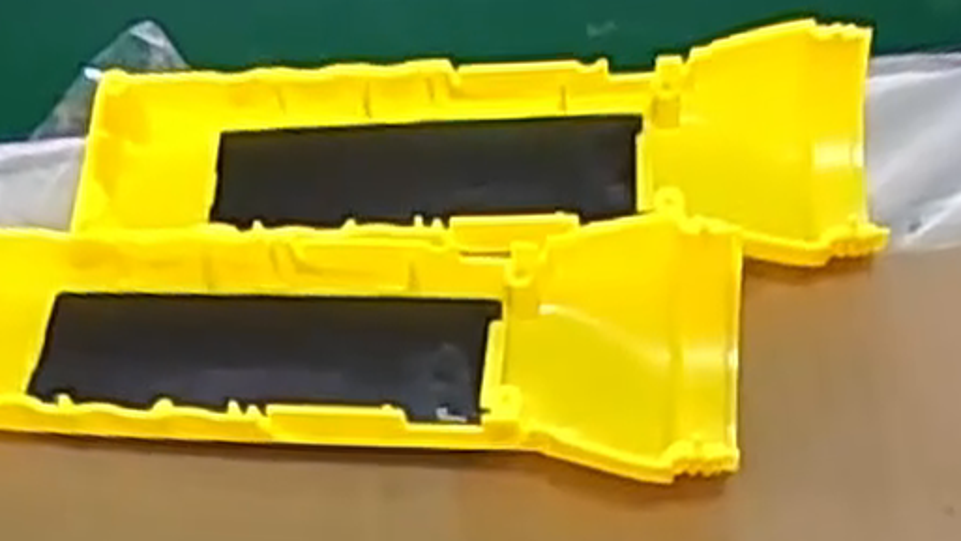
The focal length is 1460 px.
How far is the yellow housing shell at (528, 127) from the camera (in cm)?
30.0
